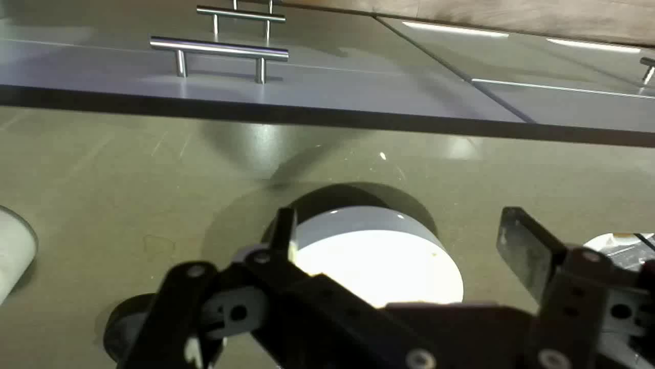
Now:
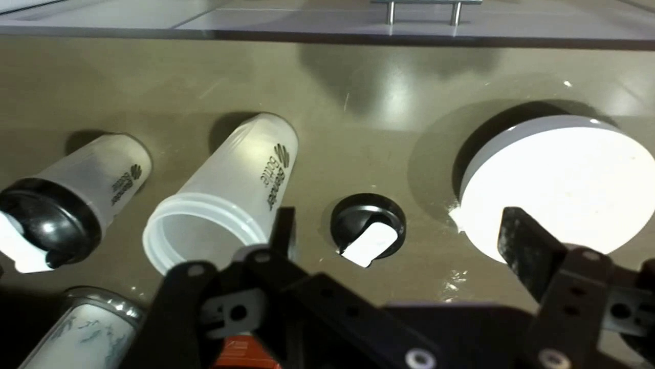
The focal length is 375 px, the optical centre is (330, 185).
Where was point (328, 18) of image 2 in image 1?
[100, 60]
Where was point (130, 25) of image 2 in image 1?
out of view
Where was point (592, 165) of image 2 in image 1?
[401, 265]
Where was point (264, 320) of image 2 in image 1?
on the gripper
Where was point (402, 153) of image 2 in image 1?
[192, 244]
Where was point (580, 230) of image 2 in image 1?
hidden
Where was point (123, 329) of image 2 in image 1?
out of view
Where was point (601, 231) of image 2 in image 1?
hidden
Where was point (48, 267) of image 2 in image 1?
out of view
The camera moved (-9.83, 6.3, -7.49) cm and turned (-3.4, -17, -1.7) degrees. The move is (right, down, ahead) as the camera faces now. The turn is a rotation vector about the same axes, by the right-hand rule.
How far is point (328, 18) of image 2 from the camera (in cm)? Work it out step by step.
Match in image 1: (100, 60)
Lens distortion: small
With the camera's turn undone = (100, 60) rotated by (3.4, 17, 1.7) degrees = (233, 47)
Disparity in x = 233 − 328 = -95 px
Pixels from centre = 233 − 330 = -97 px
Depth = (focal length × move right − pixels from centre × move ahead) / disparity = (375 × (-9.83) − (-97) × (-7.49)) / (-95) = (-3686.25 − 726.53) / (-95) = -4412.78 / (-95) = 46.5 cm
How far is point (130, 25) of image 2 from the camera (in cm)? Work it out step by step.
Match in image 1: out of view, so can't triangulate
Depth ≈ 41.2 cm
